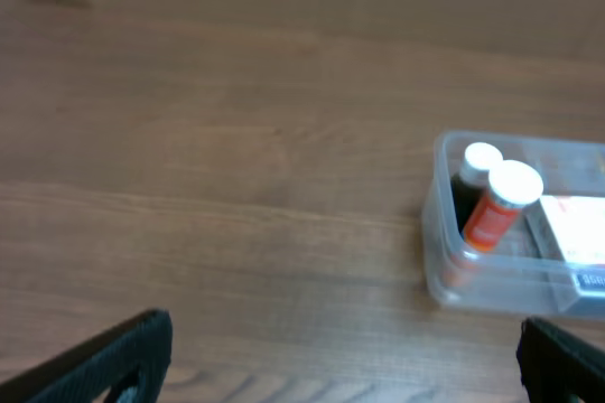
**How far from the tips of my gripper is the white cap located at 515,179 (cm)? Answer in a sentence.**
From the fingertips, the distance to the white cap located at 515,179 comes to 18.3 cm.

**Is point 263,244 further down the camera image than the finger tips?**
No.

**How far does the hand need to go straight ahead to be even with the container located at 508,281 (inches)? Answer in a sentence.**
Only counting the approach direction, the container located at 508,281 is forward of the fingertip plane by 5.9 in.

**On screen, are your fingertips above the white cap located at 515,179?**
No.

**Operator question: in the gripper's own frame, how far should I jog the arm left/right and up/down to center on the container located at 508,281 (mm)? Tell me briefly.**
Shift 124 mm to the right and 102 mm down.

